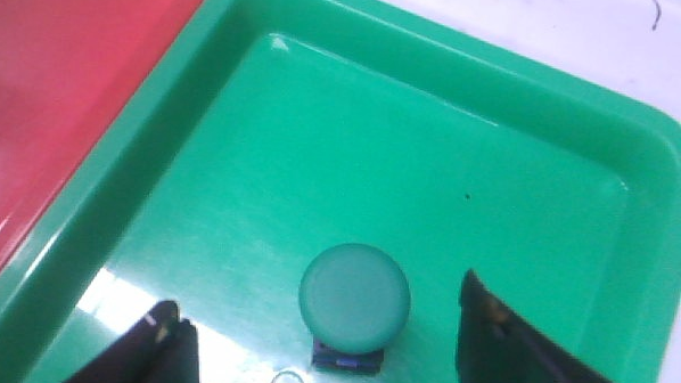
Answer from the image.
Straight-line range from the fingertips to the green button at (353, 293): 7.4 cm.
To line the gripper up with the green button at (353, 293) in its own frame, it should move 1.0 cm right and 3.0 cm down.
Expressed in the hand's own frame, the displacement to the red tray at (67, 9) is 14.9 cm left, 5.0 cm up and 24.8 cm forward.
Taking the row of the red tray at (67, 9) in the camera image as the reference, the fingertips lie below it.
